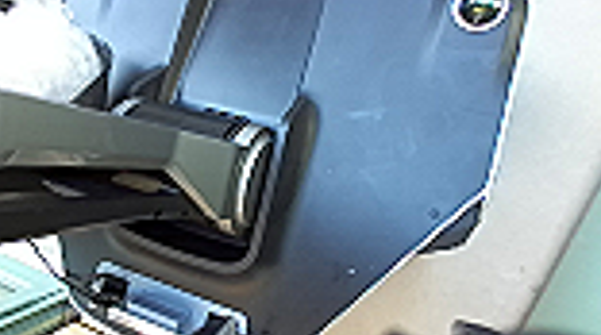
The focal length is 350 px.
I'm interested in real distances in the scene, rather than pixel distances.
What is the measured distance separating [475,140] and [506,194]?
28.6 centimetres

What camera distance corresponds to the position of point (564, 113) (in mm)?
568

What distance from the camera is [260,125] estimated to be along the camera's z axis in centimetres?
43.5

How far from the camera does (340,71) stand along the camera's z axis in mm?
425

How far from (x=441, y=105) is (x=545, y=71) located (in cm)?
29.6

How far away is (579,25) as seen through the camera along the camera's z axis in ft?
1.768

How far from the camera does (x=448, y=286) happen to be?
24.92 inches

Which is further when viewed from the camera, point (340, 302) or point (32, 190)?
point (340, 302)

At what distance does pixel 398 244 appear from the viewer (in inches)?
15.43

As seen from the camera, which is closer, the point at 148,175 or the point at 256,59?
the point at 148,175

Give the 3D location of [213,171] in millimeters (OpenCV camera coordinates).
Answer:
(-86, 4, 345)

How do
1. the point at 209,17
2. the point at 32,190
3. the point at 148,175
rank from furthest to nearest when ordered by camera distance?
the point at 209,17 → the point at 148,175 → the point at 32,190

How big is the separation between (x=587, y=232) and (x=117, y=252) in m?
0.723

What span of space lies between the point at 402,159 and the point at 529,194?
13.22 inches

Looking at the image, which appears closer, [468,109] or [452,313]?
[468,109]

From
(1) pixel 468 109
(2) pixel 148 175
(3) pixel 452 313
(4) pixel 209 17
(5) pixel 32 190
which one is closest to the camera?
(5) pixel 32 190

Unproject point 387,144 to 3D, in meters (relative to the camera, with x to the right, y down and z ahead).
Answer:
(0.101, -0.027, 0.407)

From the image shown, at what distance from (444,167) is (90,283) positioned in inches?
20.08

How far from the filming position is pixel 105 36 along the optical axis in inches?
20.35

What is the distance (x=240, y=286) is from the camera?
426 millimetres

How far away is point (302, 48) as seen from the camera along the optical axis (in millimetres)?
446

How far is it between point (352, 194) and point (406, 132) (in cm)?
9.4

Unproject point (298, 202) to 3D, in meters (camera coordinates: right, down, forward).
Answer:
(-0.002, 0.042, 0.416)
